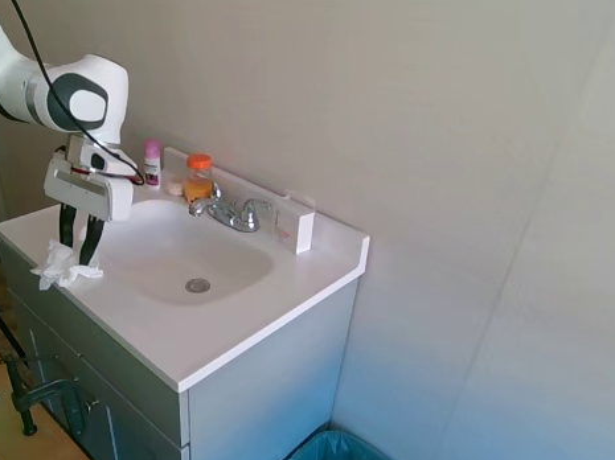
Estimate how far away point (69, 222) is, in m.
0.95
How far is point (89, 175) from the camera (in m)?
0.88
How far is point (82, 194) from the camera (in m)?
0.90
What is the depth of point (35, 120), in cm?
80.2
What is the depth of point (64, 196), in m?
0.93
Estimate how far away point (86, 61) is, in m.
0.82
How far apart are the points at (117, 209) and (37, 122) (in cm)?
17.7
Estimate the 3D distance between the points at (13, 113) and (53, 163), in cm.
13.6
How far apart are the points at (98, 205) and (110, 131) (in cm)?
12.5
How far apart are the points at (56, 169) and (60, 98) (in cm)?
20.6
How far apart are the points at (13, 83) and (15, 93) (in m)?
0.01
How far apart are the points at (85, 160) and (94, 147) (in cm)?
2.7
